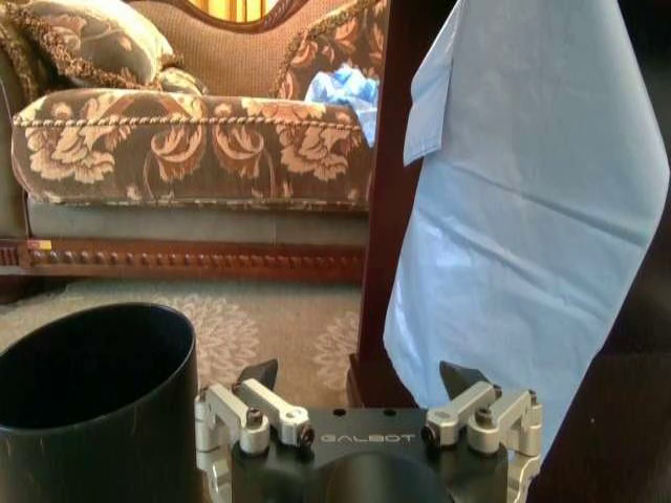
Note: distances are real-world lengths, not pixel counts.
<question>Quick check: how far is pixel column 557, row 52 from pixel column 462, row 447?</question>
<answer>248 millimeters</answer>
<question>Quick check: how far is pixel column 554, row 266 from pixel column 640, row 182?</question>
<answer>74 millimeters</answer>
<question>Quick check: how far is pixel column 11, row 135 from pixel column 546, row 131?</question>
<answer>1157 millimeters</answer>
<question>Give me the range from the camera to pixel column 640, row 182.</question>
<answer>252 millimeters</answer>
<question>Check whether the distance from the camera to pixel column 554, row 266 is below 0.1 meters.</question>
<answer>Nope</answer>
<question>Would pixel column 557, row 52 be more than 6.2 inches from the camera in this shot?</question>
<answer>Yep</answer>
